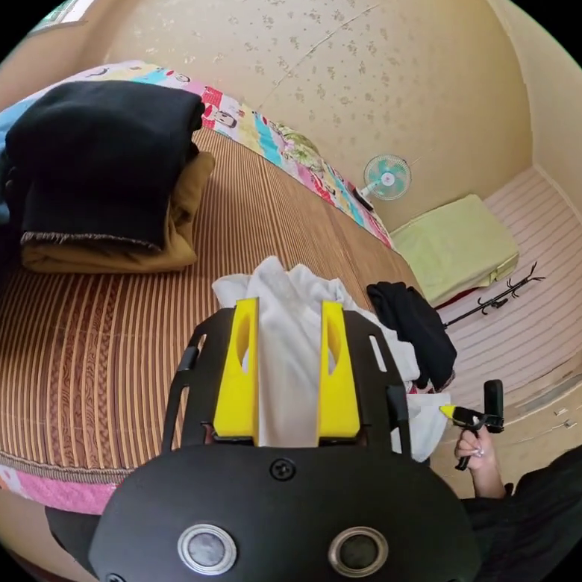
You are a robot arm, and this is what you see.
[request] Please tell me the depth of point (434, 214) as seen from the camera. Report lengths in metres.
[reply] Close to 2.080 m.
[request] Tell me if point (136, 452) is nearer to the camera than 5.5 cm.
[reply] No.
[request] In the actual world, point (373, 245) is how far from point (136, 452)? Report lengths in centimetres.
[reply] The distance is about 117.8 cm.
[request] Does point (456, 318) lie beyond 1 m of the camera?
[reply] Yes.
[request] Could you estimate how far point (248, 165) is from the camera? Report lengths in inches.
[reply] Around 22.8 in.
